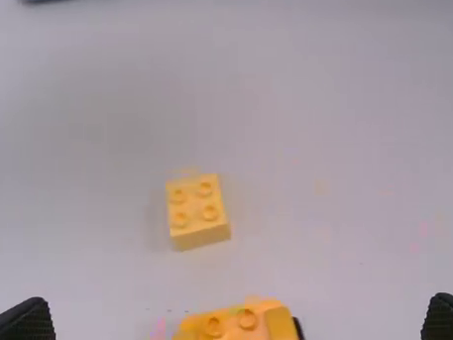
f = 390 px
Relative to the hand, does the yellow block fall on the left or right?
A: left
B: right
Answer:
A
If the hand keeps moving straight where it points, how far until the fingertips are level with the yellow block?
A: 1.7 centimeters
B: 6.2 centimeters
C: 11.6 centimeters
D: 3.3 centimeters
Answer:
C
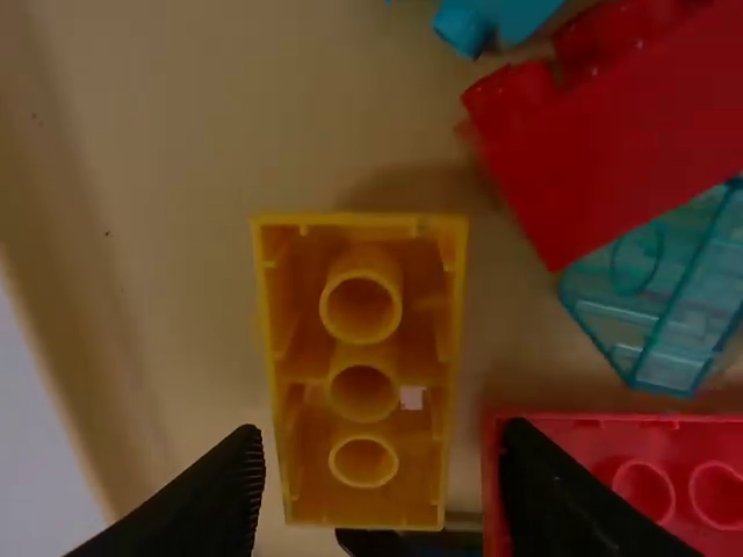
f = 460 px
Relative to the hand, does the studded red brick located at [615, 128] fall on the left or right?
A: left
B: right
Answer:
B
